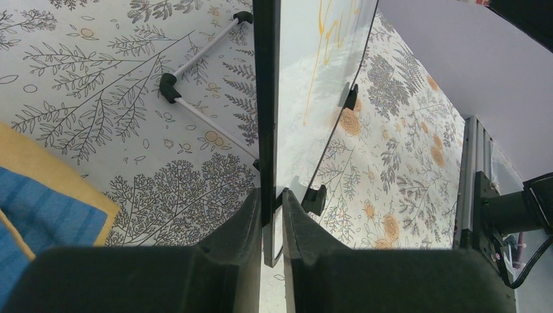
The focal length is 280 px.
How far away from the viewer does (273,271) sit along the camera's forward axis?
218mm

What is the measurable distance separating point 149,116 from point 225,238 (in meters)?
0.16

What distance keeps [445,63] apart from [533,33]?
0.56m

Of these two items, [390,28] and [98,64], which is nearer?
[98,64]

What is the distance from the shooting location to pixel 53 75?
18.2cm

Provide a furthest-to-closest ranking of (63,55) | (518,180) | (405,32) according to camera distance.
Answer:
(518,180) > (405,32) > (63,55)

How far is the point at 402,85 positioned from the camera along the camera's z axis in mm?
510

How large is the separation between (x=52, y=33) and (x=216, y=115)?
0.411 feet

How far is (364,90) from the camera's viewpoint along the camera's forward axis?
0.42m

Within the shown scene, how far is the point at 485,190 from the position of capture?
0.50 metres

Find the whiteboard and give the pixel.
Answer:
[306, 98]

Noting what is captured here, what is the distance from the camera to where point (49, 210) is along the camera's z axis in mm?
141

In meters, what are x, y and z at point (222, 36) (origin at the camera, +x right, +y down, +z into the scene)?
(-0.057, -0.126, 0.286)

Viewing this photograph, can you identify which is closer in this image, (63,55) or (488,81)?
(63,55)

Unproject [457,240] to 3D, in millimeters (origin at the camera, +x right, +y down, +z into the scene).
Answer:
(262, 119, 406)

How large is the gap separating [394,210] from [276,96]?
12.02 inches

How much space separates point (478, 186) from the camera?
50.0 cm

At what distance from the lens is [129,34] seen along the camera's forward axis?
226mm
